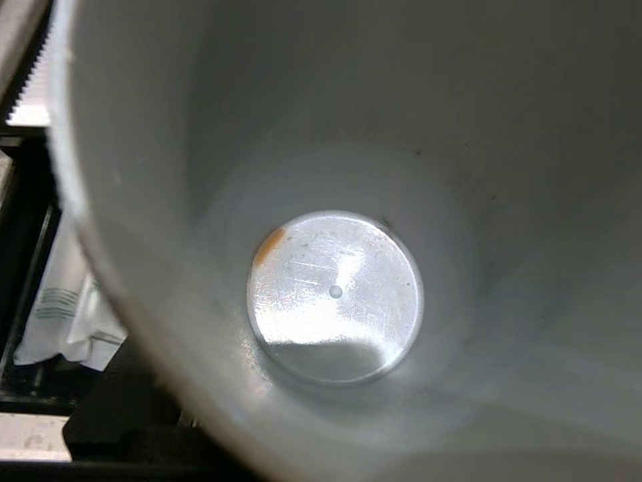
Measure how far pixel 19,50 and pixel 69,379 are from each other. Answer in centimeters.

24 cm

Depth ordering question: pixel 19,50 in front of pixel 69,242 relative to the camera?

No

How far into the scene is pixel 69,379, counting from the camera? Answer in centimeters.

23 cm

How far away from the viewer does pixel 25,295 sit? Answer in centimeters.

26 cm

Estimate the distance between the camera and pixel 67,258. Answer in centimeters.

26 cm

